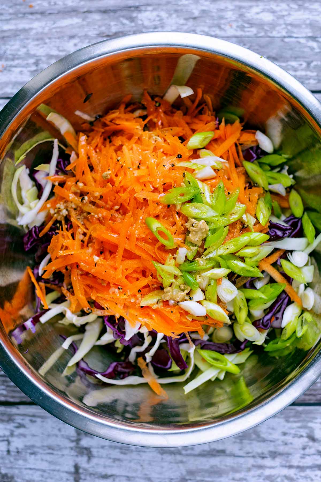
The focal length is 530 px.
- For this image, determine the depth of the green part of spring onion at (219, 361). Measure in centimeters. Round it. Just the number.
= 37
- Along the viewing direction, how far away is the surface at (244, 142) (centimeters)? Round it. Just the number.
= 37
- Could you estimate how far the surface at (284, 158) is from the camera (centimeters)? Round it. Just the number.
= 37
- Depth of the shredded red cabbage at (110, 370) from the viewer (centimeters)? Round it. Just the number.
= 37
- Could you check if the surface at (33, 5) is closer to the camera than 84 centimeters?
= yes
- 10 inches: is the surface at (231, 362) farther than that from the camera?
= yes
